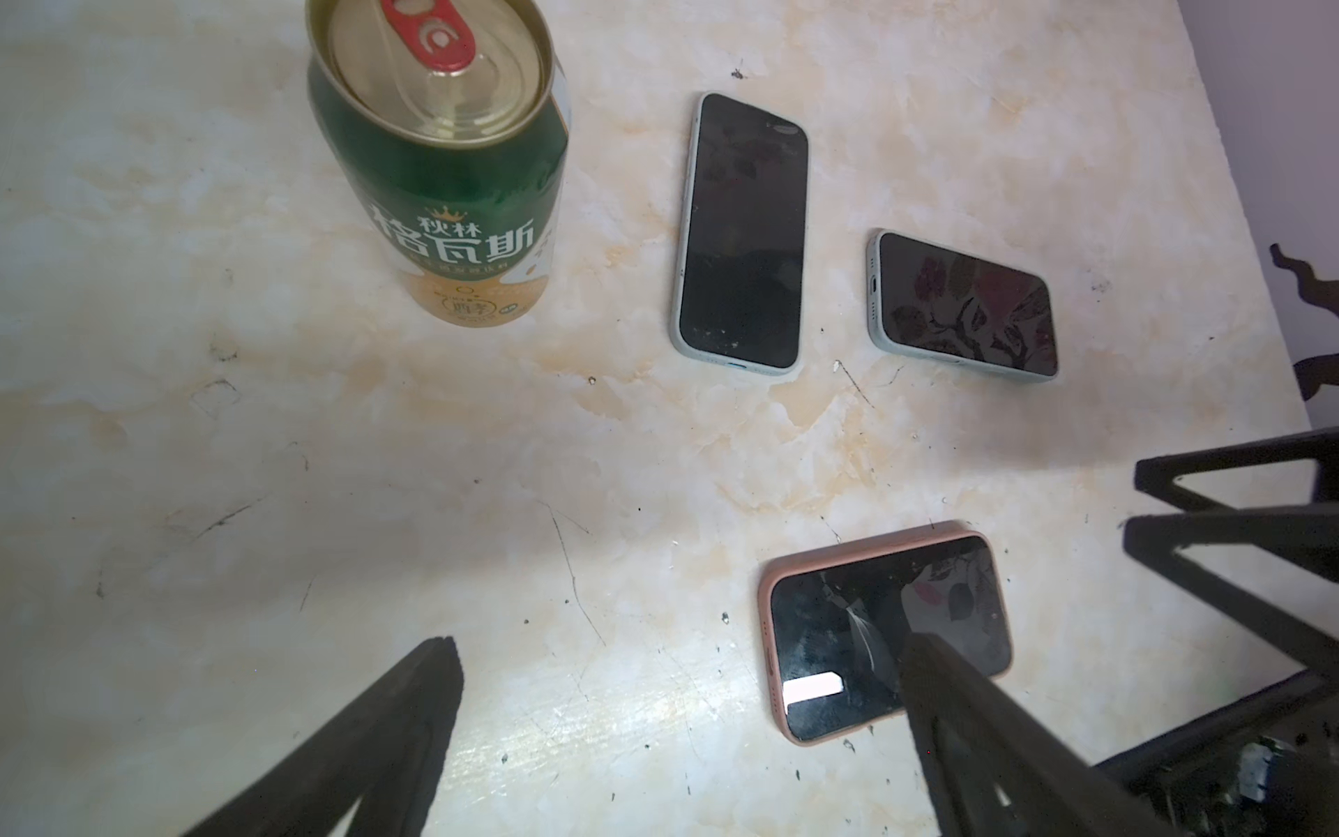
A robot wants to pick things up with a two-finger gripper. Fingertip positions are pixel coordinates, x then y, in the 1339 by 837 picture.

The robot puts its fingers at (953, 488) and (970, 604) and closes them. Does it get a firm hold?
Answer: No

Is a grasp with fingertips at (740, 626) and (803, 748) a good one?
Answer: No

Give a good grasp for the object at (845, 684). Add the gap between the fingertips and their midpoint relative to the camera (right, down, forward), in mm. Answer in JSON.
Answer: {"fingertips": [[863, 534], [894, 723]], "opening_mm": 89, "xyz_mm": [108, 114, 250]}

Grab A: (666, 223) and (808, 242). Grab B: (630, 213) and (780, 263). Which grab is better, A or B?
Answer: A

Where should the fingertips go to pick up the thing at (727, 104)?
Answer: [[665, 211], [808, 256]]

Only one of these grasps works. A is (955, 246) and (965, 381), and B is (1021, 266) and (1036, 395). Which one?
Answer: A

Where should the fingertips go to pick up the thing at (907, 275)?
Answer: [[951, 245], [955, 379]]

